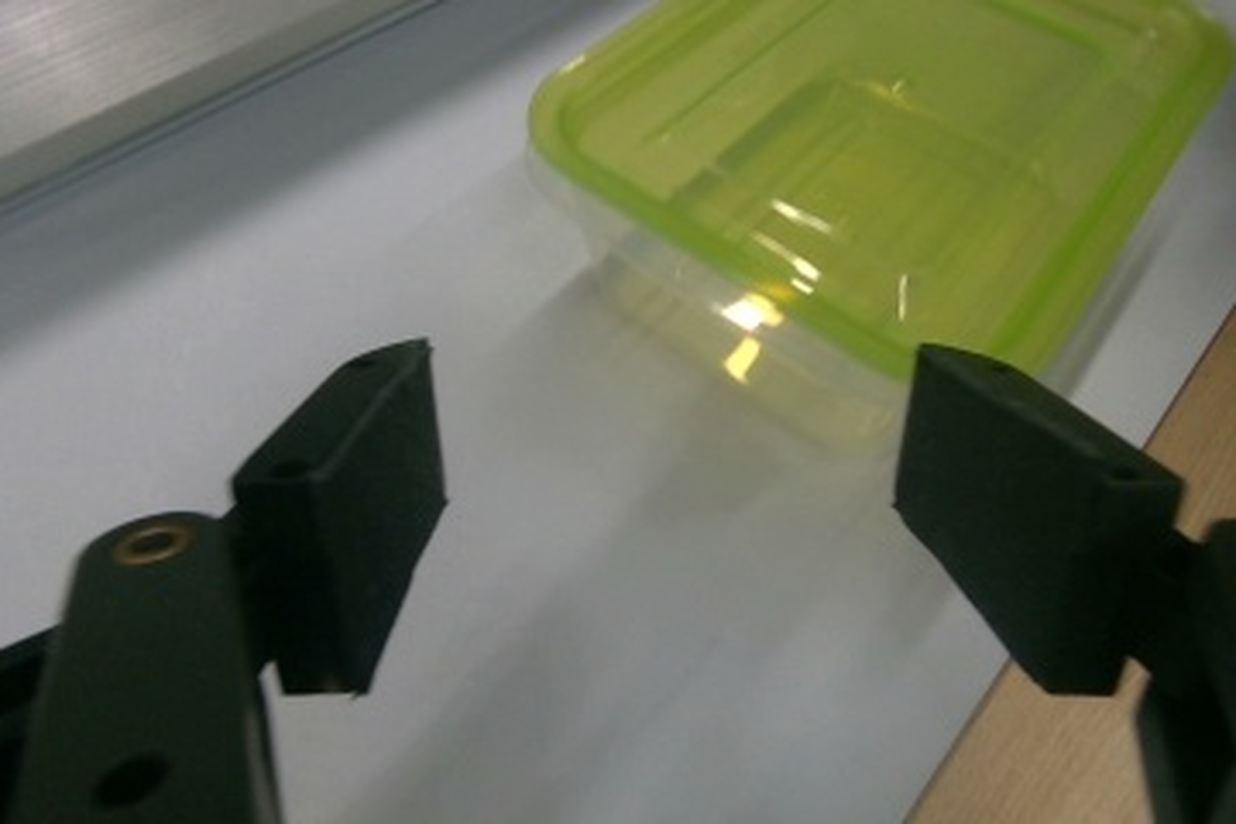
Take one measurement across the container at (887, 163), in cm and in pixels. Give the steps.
Real size ≈ 11.3 cm
Edges: (588, 197), (1148, 197)
Size in the image = 1148 - 588 = 560 px
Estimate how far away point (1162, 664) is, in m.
0.07
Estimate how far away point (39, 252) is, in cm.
18.9
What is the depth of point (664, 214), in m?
0.14
